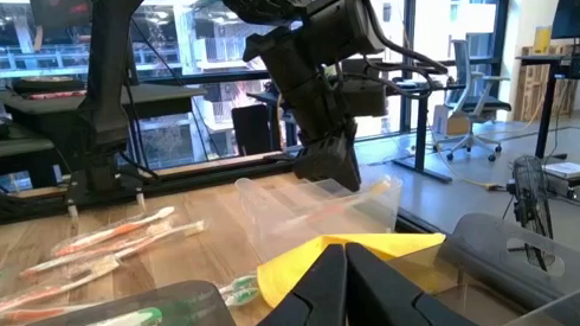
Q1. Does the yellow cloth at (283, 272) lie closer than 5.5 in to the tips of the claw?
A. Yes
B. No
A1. B.

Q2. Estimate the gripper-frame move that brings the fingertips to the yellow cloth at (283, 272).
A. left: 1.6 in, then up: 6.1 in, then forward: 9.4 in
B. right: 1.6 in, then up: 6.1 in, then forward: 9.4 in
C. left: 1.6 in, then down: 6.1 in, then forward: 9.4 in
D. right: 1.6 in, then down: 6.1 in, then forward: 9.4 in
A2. C.

